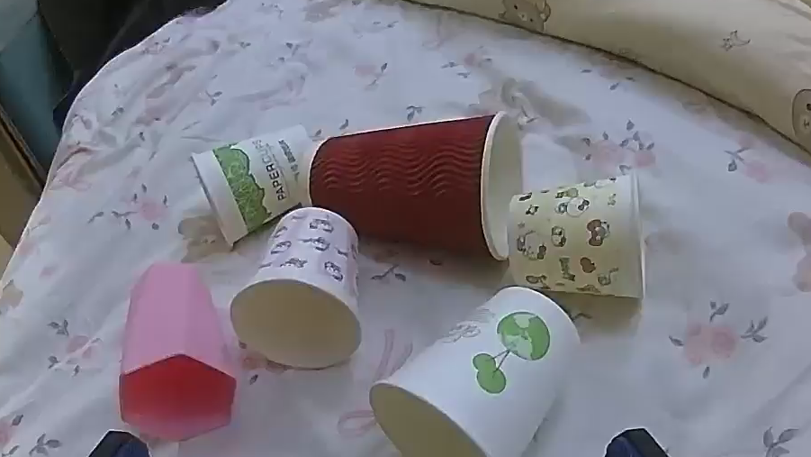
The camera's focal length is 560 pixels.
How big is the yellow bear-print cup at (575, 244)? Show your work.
True size ≈ 5.7 cm
Endpoints: (573, 183), (578, 292)
Size in pixels = √((578 - 573)² + (292 - 183)²) = 109 px
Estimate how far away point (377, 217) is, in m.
0.32
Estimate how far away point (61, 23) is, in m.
0.59
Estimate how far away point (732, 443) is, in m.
0.21
